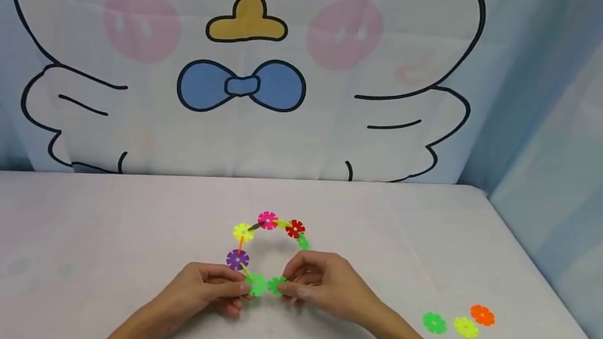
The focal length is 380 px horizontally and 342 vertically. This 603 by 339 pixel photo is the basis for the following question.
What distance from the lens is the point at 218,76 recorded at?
609 millimetres

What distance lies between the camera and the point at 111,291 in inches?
19.61

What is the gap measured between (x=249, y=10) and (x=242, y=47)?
62mm

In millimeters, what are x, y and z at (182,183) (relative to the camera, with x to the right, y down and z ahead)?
(-234, 29, 717)

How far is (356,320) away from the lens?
466mm

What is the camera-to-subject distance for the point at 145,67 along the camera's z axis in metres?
0.568

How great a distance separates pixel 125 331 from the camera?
16.54 inches

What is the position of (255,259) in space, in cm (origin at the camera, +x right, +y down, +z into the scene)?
(-7.6, 16.0, 60.9)

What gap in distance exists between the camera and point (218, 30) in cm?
55.0

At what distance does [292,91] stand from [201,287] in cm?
37.2

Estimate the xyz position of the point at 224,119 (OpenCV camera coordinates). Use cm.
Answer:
(-14.1, -10.1, 66.6)

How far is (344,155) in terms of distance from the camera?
0.757 meters

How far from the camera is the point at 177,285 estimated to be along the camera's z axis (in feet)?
1.567

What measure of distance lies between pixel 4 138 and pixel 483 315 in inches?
33.63

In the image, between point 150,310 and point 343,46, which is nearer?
point 150,310

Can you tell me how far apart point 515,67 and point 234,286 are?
1.924 ft

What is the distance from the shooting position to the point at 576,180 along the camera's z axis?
0.599 metres

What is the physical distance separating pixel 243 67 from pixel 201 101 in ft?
0.319

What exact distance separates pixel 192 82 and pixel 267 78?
0.126m

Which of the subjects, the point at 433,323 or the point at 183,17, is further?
the point at 433,323

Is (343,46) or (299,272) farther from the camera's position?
(343,46)
